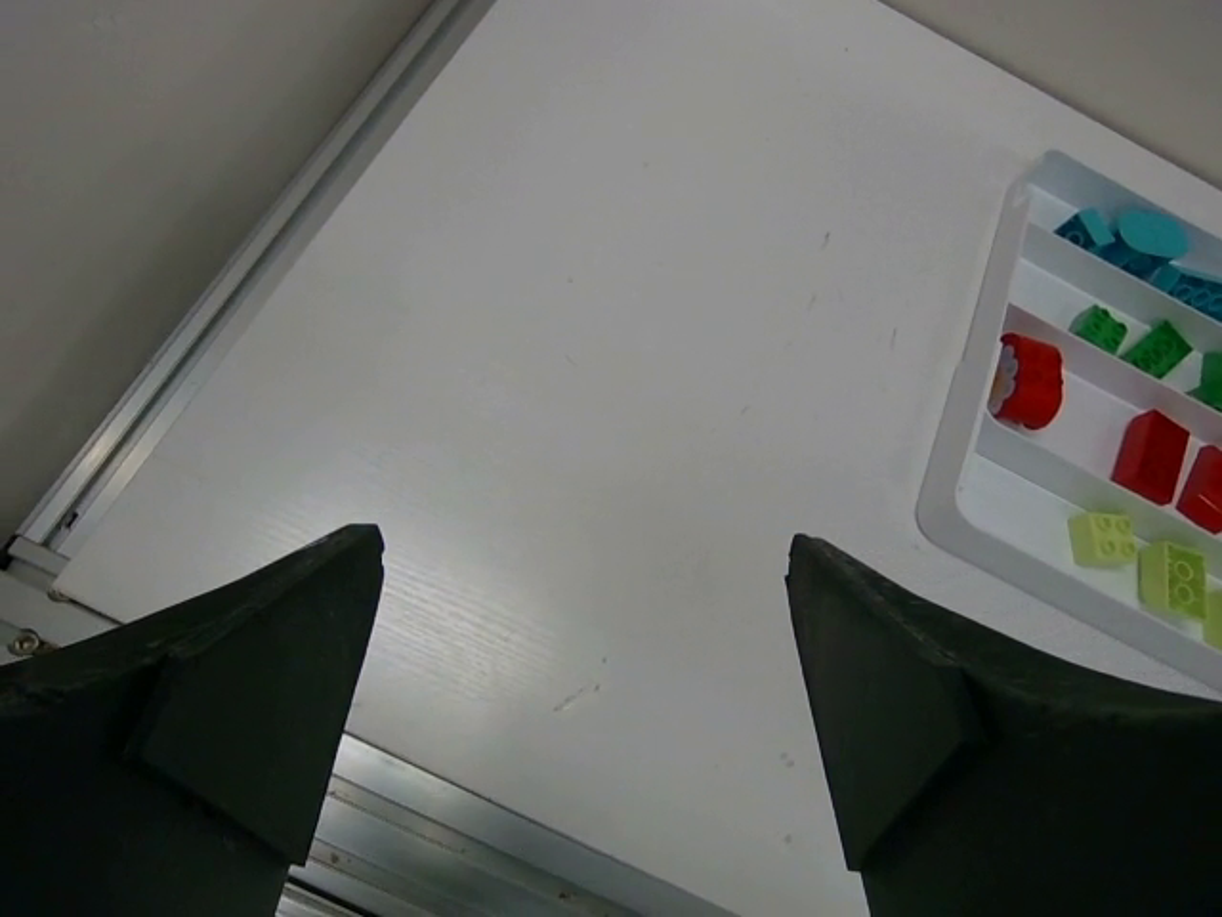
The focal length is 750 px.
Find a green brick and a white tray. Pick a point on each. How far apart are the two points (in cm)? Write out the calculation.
Green brick: at (1100, 535), depth ≈ 48.6 cm
White tray: at (1003, 488), depth ≈ 50.4 cm
Gap across the image ≈ 6.3 cm
Depth gap = 50.4 − 48.6 = 1.8 cm
Distance = √(gap across the image² + depth gap²) = √(6.3² + 1.8²) = 6.6 cm
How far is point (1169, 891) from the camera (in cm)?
5.3
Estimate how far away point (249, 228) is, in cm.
49.4
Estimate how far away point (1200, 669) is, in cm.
47.9
